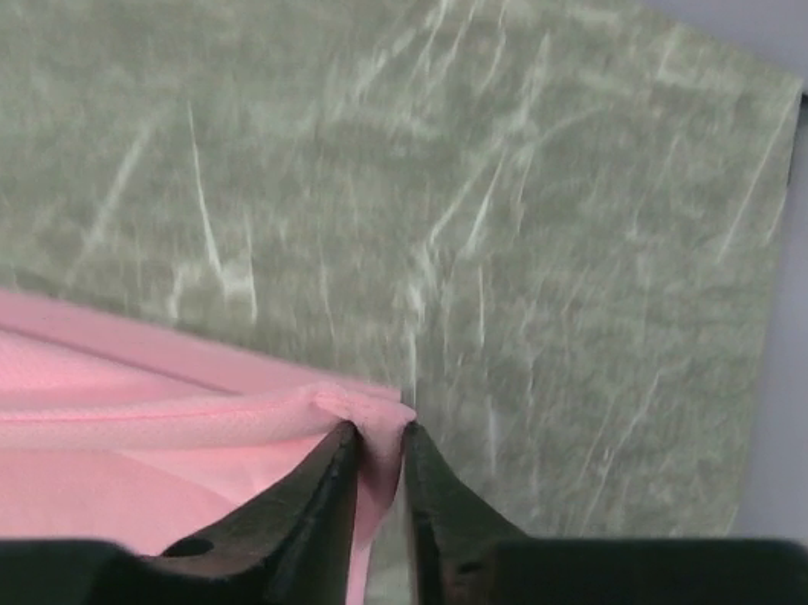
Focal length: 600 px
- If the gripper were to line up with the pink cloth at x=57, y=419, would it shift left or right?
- Left
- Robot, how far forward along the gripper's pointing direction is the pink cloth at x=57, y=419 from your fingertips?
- ~0.007 m
